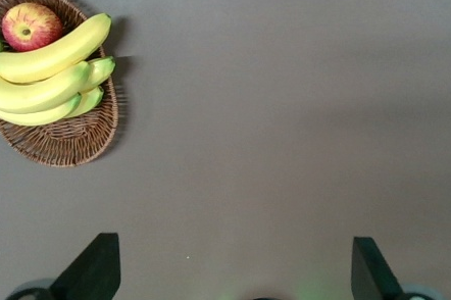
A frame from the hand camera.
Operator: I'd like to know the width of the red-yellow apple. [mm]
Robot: 75 mm
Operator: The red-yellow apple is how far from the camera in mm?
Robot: 543 mm
